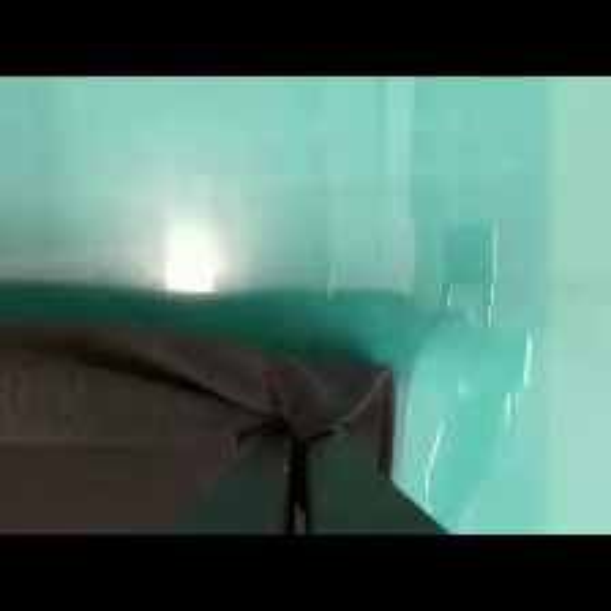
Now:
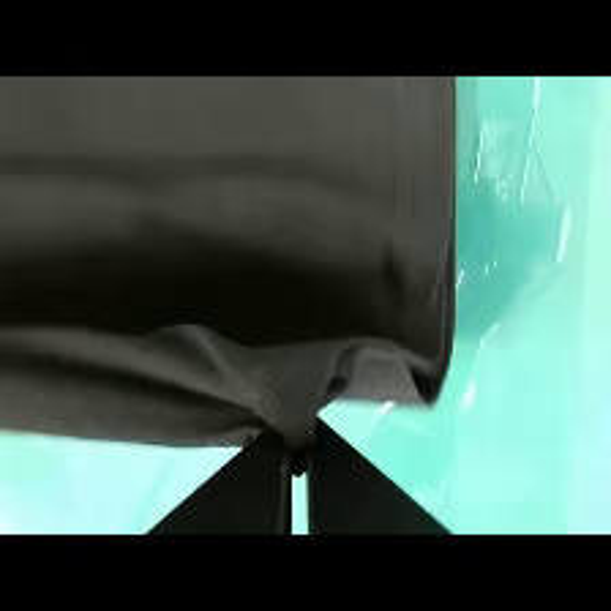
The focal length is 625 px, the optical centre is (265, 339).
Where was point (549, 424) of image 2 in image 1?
out of view
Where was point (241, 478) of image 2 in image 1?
on the gripper
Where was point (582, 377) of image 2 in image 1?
out of view
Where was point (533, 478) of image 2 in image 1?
out of view
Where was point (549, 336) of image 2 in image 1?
out of view
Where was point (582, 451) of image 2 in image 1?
out of view
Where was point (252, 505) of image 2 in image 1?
on the gripper
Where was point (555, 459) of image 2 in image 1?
out of view
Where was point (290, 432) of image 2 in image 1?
on the gripper
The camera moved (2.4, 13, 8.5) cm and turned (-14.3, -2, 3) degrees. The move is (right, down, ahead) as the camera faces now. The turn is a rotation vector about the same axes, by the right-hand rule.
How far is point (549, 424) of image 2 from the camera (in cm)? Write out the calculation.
In image 1: out of view, so can't triangulate
Depth ≈ 30.2 cm
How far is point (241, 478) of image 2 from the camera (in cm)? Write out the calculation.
In image 1: it moves with the camera, so can't triangulate
Depth ≈ 12.5 cm
